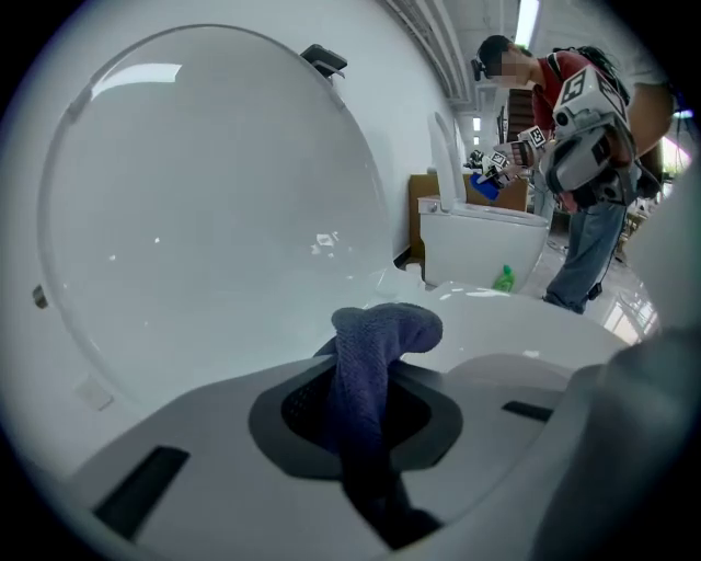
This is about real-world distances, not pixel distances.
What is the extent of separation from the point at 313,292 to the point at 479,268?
883 mm

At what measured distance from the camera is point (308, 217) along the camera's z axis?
0.509ft

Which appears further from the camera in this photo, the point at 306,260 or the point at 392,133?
the point at 392,133

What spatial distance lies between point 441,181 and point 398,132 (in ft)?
1.86

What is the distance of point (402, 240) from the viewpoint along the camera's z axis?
1167mm

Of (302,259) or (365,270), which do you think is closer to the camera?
(302,259)

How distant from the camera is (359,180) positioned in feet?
0.67

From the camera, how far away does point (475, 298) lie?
186 mm

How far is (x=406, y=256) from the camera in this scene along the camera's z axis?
1279 mm

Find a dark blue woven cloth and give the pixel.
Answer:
(377,340)

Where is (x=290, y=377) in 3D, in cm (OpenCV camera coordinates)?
(-2.9, 4.9, 7.1)

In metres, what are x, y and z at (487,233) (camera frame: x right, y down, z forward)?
(0.634, -0.202, 0.620)

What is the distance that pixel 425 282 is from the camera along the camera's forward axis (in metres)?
0.97

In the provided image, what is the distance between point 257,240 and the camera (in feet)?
0.40

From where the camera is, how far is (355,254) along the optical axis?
20.2 centimetres

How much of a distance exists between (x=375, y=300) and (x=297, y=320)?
4.07 inches

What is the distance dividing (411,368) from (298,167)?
193 mm

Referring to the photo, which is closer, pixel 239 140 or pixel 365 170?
pixel 239 140
